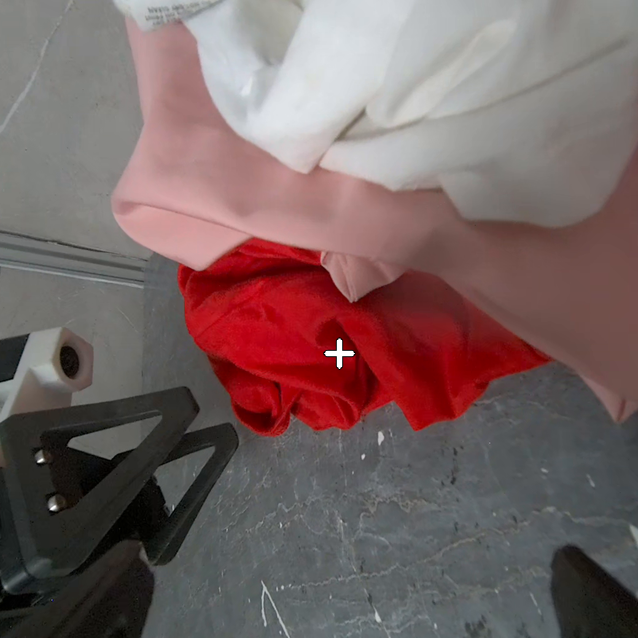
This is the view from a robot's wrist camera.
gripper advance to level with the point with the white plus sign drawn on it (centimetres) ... 10.1
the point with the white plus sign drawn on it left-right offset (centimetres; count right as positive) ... -0.4
